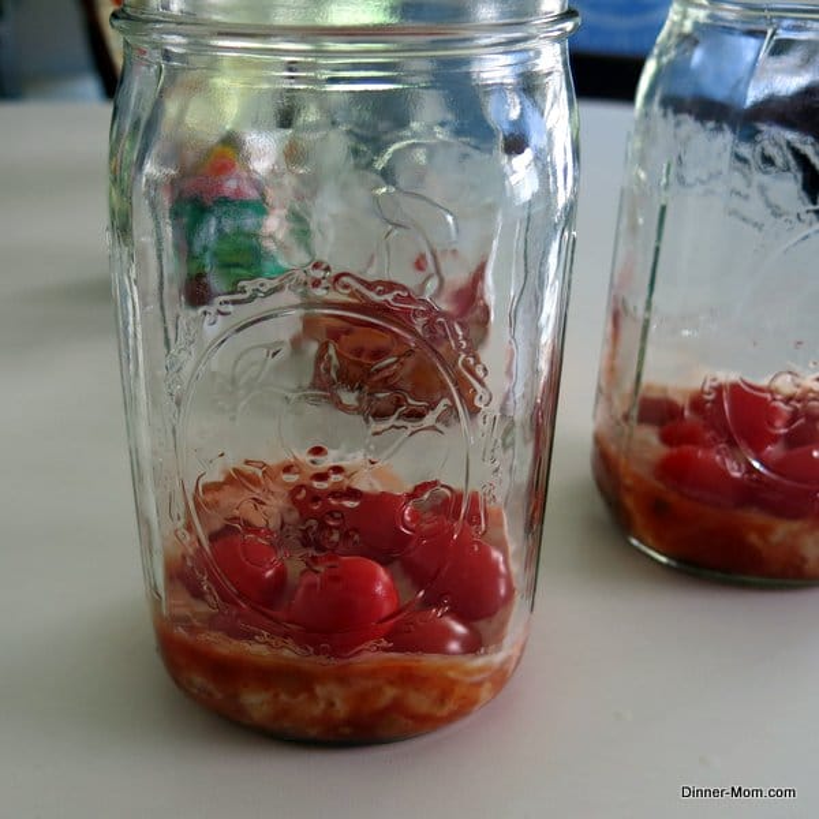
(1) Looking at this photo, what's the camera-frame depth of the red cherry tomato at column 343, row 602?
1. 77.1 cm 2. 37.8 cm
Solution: 2
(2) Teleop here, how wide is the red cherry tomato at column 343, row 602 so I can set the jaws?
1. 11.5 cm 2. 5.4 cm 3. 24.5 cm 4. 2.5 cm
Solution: 4
